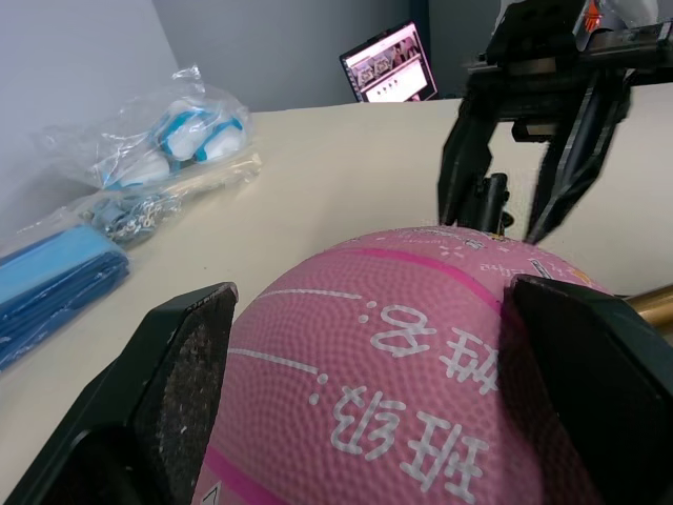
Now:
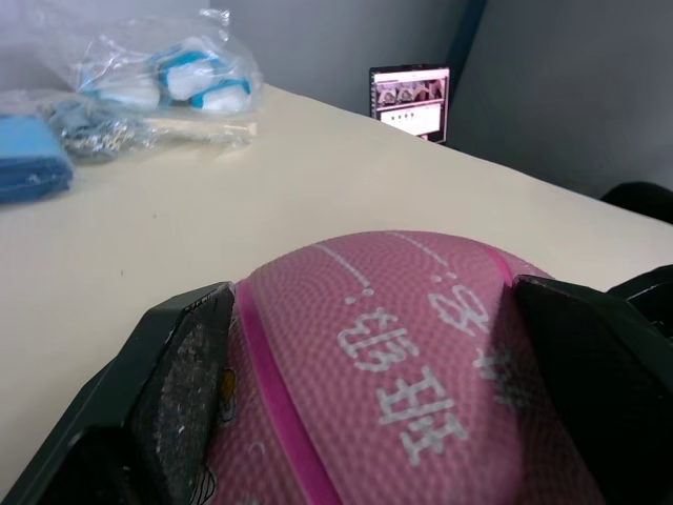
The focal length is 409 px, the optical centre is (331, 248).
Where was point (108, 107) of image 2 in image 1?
[132, 192]
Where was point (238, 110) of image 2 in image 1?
[238, 148]
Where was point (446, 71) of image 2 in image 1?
[411, 26]
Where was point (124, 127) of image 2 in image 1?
[151, 203]
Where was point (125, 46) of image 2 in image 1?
[124, 134]
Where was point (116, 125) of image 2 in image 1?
[144, 204]
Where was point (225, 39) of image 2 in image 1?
[203, 90]
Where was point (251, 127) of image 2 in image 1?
[255, 158]
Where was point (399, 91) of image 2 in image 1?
[373, 65]
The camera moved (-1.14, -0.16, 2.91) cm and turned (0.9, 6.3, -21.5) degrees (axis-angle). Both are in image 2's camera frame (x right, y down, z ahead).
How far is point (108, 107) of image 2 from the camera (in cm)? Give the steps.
Match in image 1: (132, 192)
Lens distortion: small
Corrected for the turn = (132, 192) rotated by (-0.9, -6.3, 21.5) degrees = (111, 114)
Disparity in y = 114 - 107 = 7 px, too small to triangulate
Depth ≈ 45.6 cm
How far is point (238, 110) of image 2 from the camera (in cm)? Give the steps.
Match in image 1: (238, 148)
Lens distortion: small
Corrected for the turn = (238, 148) rotated by (-0.9, -6.3, 21.5) degrees = (234, 116)
Disparity in y = 116 - 110 = 6 px, too small to triangulate
Depth ≈ 55.8 cm
